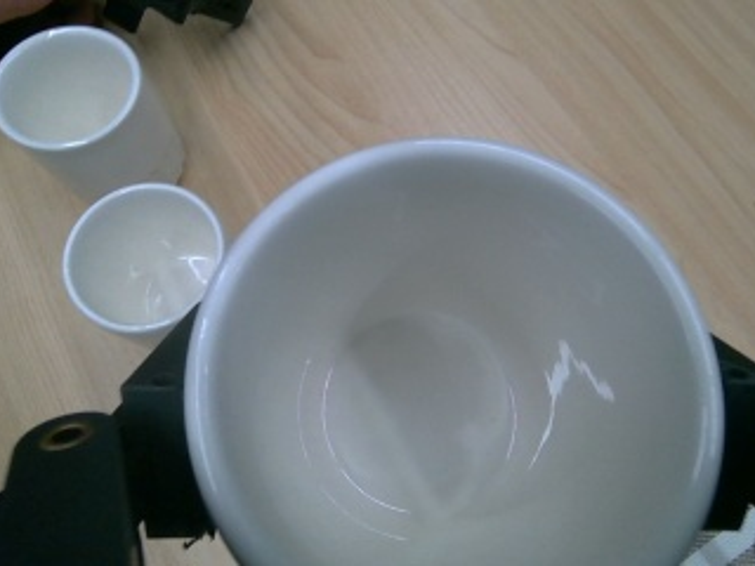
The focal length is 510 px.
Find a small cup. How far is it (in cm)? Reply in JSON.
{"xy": [74, 100], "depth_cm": 24.4}
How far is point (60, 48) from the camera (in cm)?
23.0
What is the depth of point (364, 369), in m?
0.10
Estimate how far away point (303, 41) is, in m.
0.32
